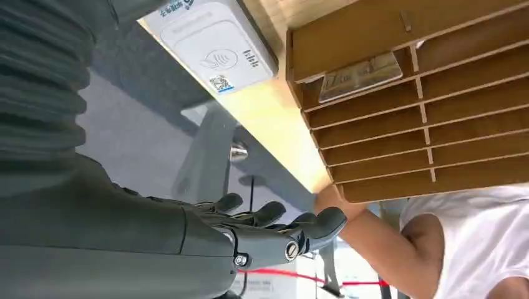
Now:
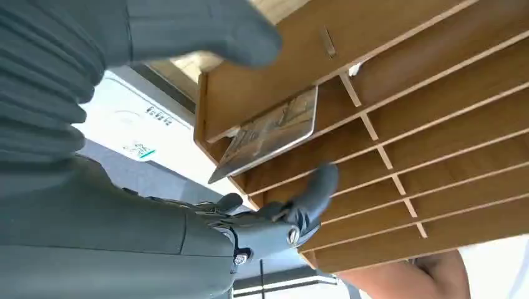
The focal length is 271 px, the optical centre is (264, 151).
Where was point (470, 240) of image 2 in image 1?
[467, 185]
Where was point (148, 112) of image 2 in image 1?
[244, 53]
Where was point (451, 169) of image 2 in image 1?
[467, 130]
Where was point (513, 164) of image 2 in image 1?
[513, 129]
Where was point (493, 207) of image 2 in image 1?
[489, 164]
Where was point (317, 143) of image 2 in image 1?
[374, 96]
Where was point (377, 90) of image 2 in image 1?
[432, 61]
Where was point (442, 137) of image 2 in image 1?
[467, 104]
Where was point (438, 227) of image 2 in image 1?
[446, 174]
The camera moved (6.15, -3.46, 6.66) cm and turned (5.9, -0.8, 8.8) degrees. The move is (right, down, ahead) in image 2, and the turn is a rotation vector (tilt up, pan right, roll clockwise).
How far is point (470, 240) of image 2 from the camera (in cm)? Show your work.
In image 1: (467, 185)
Lens distortion: small
Without the rotation = (467, 185) rotated by (-5.9, 0.8, -8.8) degrees = (481, 181)
Shift in y = 181 - 240 = -59 px
Pixels from centre = 181 - 151 = 30 px
Depth = (focal length × move down - pixels from centre × move ahead) / shift = (271 × (-3.46) - 30 × 6.66) / (-59) = (-937.66 - 199.8) / (-59) = -1137.46 / (-59) = 19.3 cm
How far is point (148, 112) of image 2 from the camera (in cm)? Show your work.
In image 1: (244, 53)
Lens distortion: small
Without the rotation = (244, 53) rotated by (-5.9, 0.8, -8.8) degrees = (236, 87)
Shift in x = 236 - 148 = 88 px
Pixels from centre = 236 - 264 = -28 px
Depth = (focal length × move right - pixels from centre × move ahead) / shift = (271 × 6.15 - (-28) × 6.66) / 88 = (1666.65 - (-186.48)) / 88 = 1853.13 / 88 = 21.1 cm
